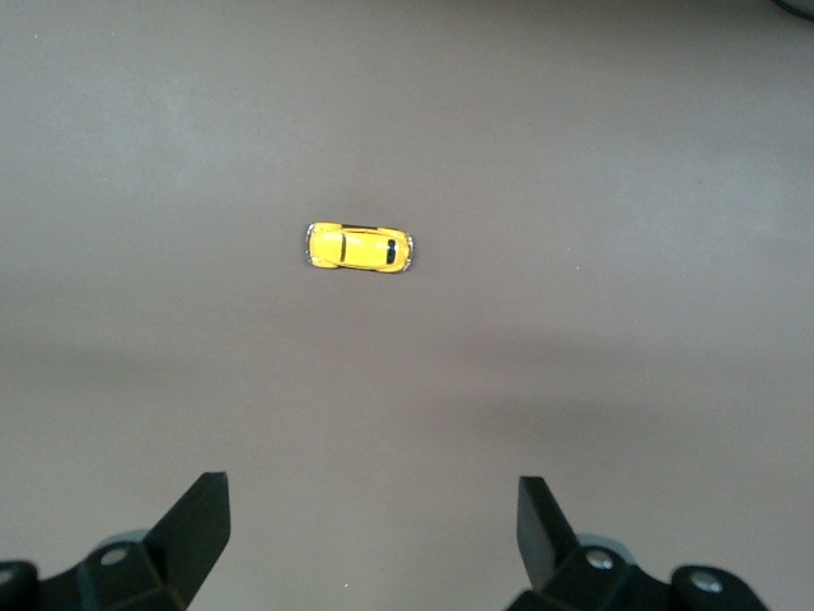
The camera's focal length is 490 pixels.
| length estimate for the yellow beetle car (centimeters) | 11.1 |
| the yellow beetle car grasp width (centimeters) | 4.4 |
